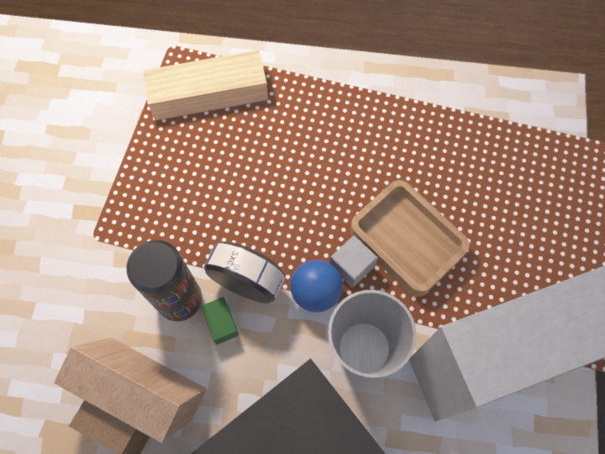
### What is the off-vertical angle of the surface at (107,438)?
90°

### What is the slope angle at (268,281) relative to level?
50°

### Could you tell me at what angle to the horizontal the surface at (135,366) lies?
71°

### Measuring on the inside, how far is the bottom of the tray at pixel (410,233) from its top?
1.8 cm

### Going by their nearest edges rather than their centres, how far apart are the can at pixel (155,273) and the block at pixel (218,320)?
0.5 cm

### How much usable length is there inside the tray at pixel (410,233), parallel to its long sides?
10.3 cm

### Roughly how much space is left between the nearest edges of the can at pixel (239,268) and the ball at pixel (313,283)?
0.7 cm

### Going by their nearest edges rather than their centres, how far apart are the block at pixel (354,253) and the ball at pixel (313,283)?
0.5 cm

